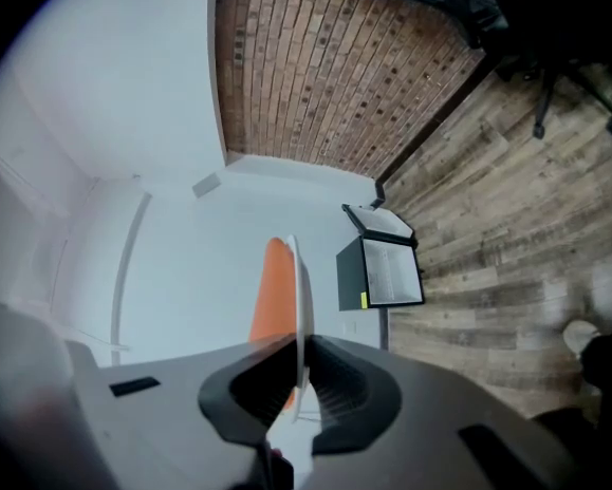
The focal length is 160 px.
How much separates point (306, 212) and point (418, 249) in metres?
0.86

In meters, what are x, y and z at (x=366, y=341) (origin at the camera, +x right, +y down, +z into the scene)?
(0.442, 0.705, 1.011)

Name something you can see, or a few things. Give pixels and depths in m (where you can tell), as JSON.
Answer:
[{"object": "fridge", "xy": [387, 275], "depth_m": 0.892}, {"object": "plate", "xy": [301, 297]}, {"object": "carrot", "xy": [275, 300]}]

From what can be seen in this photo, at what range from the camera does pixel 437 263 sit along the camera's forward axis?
0.79 meters

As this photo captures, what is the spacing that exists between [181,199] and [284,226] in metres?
0.85

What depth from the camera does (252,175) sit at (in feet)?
3.62

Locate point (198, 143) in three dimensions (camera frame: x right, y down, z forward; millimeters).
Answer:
(-694, -668, 827)

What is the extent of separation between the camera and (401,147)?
39.34 inches

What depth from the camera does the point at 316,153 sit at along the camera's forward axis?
113.1 centimetres

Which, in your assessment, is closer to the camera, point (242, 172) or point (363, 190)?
point (242, 172)

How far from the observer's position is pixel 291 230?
1.16 metres

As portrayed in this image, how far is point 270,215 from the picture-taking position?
1.16 metres

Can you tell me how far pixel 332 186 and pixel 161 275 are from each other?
1400 millimetres

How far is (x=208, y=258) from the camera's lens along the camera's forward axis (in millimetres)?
957

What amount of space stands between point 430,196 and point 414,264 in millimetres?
461

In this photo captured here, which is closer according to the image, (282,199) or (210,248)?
(210,248)

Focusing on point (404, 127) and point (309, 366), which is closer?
point (309, 366)

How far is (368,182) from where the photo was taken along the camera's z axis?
1334 mm
